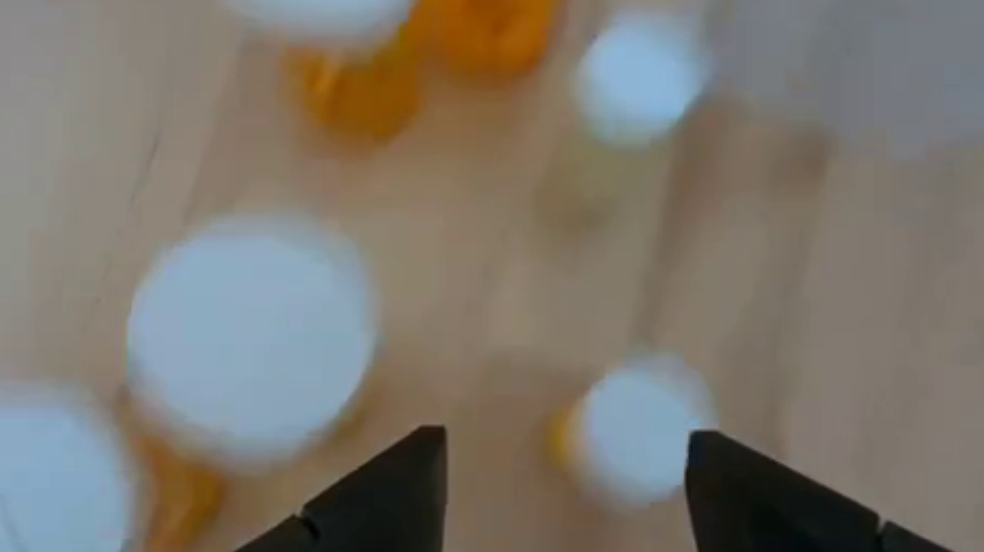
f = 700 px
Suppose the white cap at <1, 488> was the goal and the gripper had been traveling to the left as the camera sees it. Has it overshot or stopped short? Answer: Stopped short.
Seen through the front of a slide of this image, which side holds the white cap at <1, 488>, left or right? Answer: Left.
